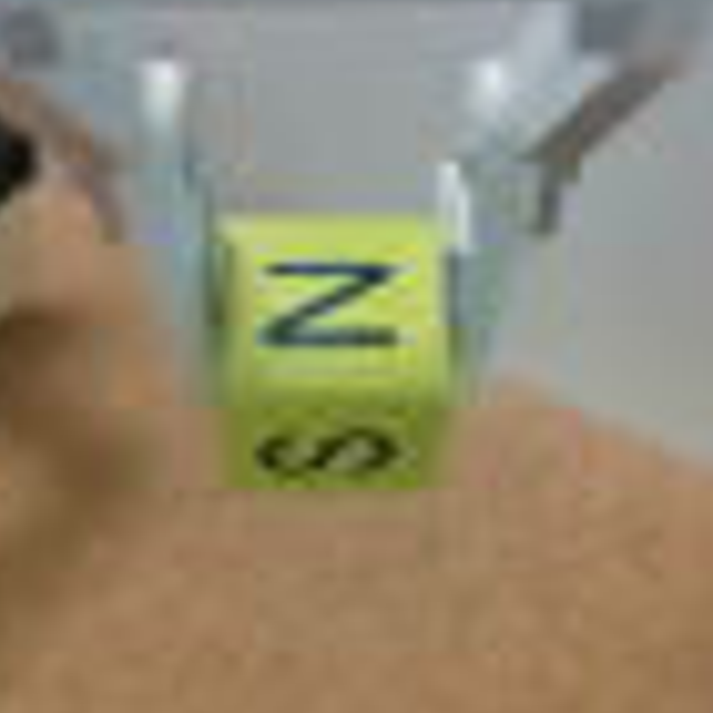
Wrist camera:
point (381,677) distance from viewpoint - 419mm
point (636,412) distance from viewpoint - 518mm
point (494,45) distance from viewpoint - 458mm
